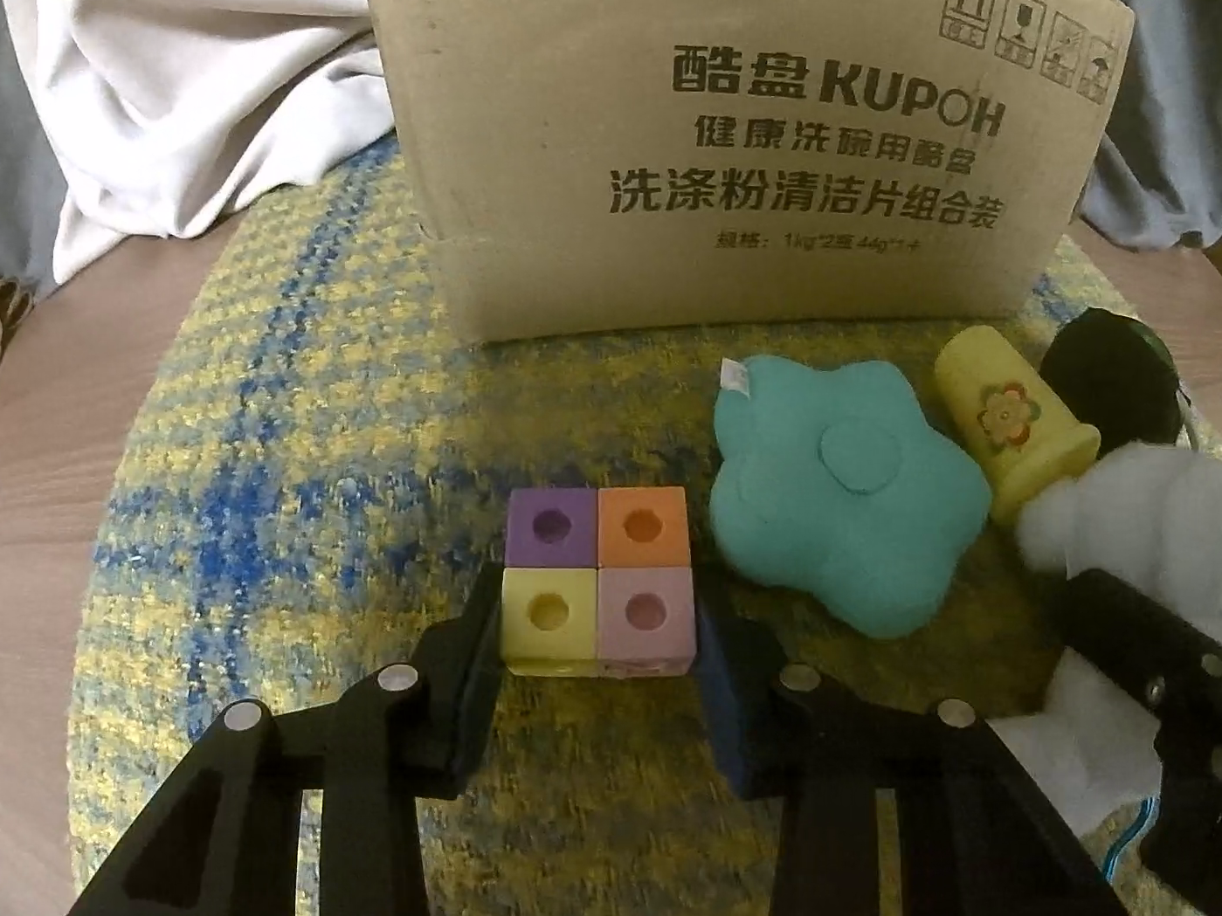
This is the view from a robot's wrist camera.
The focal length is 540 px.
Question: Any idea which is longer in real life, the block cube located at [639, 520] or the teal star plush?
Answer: teal star plush

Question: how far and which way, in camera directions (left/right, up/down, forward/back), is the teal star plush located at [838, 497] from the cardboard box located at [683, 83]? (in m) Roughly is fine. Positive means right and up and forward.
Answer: [0.03, -0.10, 0.01]

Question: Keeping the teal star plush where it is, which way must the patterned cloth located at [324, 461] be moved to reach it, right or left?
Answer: right

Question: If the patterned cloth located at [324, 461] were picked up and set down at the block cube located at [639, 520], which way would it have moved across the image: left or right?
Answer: right

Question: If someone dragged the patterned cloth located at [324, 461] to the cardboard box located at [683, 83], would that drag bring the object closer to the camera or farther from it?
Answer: closer

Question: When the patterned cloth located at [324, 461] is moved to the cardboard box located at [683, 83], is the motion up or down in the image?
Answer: up

